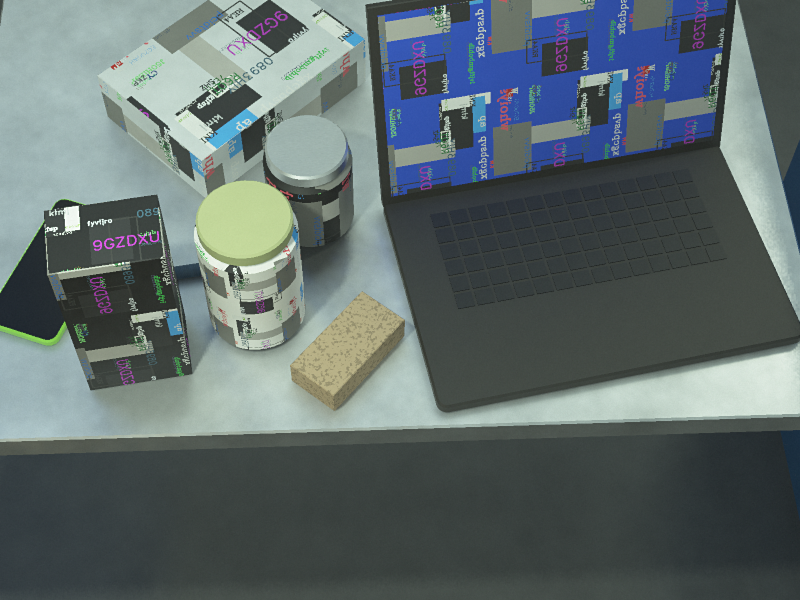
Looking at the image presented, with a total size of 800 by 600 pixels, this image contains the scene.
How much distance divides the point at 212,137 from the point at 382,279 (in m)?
0.21

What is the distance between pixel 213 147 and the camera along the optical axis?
1.29 metres

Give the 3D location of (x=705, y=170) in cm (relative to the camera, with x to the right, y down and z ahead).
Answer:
(30.3, -12.9, 134.7)

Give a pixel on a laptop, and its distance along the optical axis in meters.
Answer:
(565, 192), 1.330 meters

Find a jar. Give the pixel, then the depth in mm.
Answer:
[312, 176], 1218 mm

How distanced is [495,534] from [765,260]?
0.66 m

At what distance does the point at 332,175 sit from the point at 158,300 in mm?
208

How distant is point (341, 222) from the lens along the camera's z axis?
1.29m

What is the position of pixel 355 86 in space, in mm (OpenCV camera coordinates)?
(-46, -223, 1414)

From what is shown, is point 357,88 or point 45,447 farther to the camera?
point 357,88

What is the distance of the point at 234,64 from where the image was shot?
1.35 metres

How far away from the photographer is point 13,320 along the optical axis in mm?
1248

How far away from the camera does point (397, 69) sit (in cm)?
122.9

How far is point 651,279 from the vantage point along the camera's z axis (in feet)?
4.18

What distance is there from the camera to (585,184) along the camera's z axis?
133.6cm

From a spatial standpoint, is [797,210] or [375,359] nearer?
[375,359]

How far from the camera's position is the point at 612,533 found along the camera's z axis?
5.934 ft

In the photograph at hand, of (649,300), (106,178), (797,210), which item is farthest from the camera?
(797,210)

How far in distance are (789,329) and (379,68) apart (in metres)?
0.45
